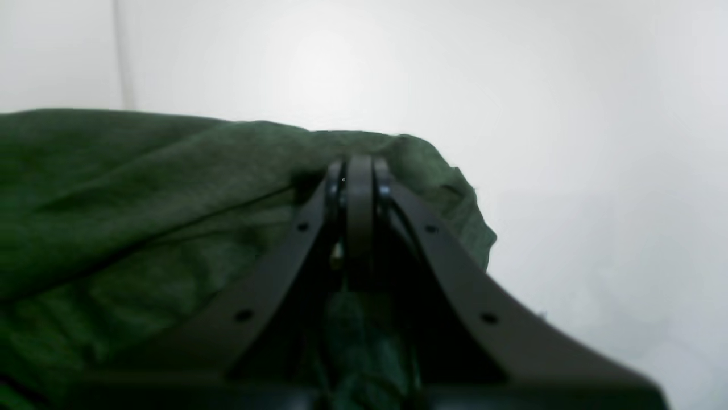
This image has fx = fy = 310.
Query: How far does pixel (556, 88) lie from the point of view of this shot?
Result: 12.5 cm
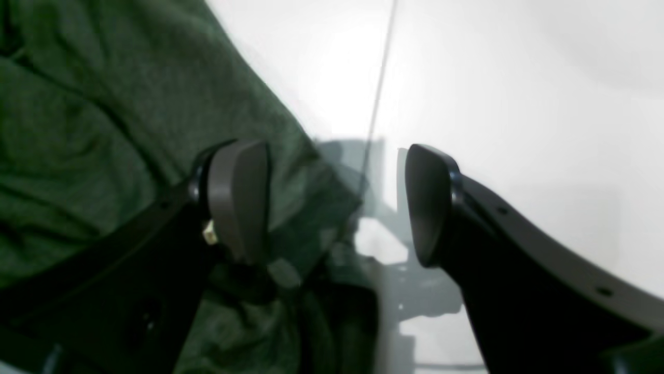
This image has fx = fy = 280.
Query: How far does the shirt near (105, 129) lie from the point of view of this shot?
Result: 12.1 cm
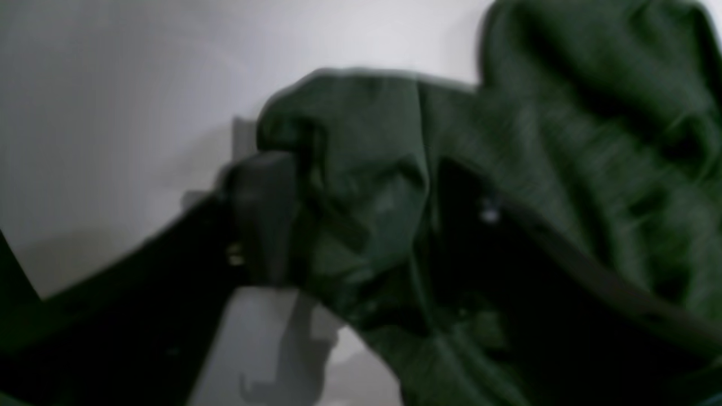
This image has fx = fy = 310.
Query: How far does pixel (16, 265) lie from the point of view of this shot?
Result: 18.9 cm
